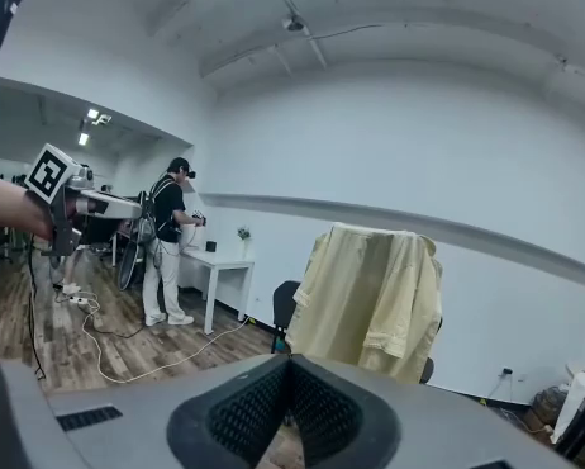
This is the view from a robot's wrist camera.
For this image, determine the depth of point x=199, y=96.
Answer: 2.40 m or so.
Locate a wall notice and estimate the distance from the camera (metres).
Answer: I don't see a wall notice.
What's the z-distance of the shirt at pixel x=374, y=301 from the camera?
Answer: 0.49 m, roughly.
